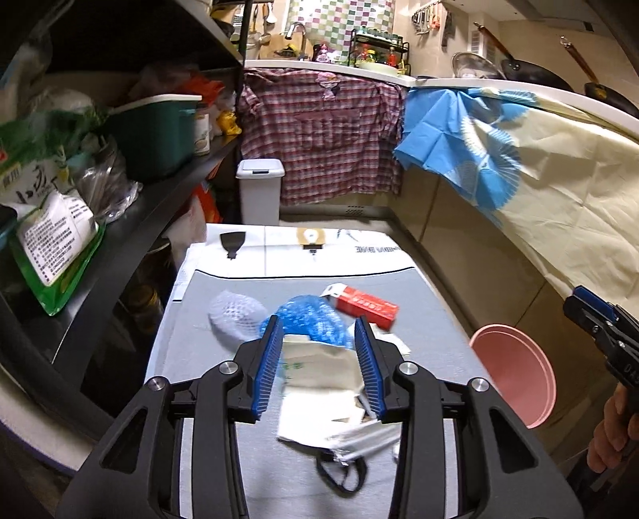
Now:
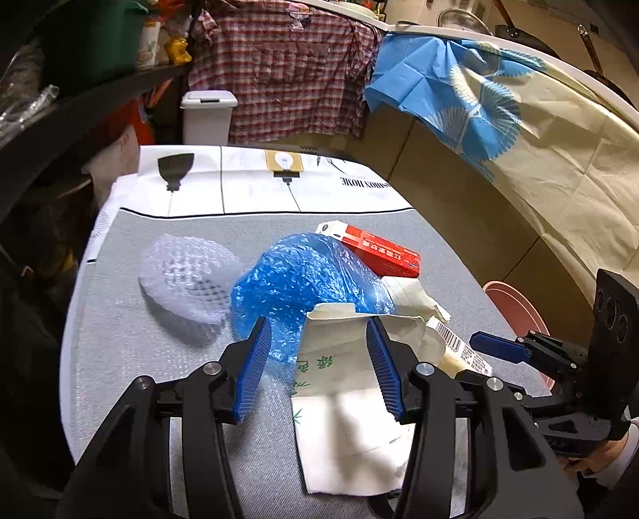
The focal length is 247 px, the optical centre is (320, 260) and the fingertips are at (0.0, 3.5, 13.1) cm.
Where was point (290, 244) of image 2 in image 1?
[297, 301]
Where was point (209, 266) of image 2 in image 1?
[247, 311]
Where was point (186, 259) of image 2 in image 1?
[235, 306]
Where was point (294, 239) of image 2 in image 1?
[299, 298]
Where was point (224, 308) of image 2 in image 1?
[256, 334]
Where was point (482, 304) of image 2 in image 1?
[452, 344]
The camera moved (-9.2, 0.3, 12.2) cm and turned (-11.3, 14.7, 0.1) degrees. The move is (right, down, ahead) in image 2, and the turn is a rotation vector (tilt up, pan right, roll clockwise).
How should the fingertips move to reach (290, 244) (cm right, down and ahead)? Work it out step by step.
In image 1: (297, 301)
Lens distortion: small
Without the rotation = (297, 301) rotated by (11.3, -14.7, -0.1) degrees = (231, 253)
Parallax in x = 231 - 290 = -59 px
Pixels from centre = 231 - 320 = -89 px
Depth = (focal length * move right - pixels from centre * move ahead) / parallax = (247 * (-9.2) - (-89) * 12.2) / (-59) = (-2272.4 - (-1085.8)) / (-59) = -1186.6 / (-59) = 20.1 cm
Right of the camera = (x - centre x) * depth / focal length = (290 - 320) * 20.1 / 247 = -2.4 cm
Down from the camera = (y - centre y) * depth / focal length = (244 - 260) * 20.1 / 247 = -1.3 cm
Offset = (right, down, depth) - fingertips = (-2.4, -1.3, 20.1) - (0.0, 3.5, 13.1) = (-2.4, -4.8, 7.0) cm
Would closing now pinch that exact spot? no
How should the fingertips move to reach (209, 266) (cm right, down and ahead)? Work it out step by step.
In image 1: (247, 311)
Lens distortion: too large to triangulate
Depth ~ 15.8 cm
Right of the camera ~ -7.6 cm
Down from the camera ~ 0.4 cm
Offset = (right, down, depth) - fingertips = (-7.6, 0.4, 15.8) - (0.0, 3.5, 13.1) = (-7.6, -3.1, 2.7) cm
Would closing now pinch that exact spot? no
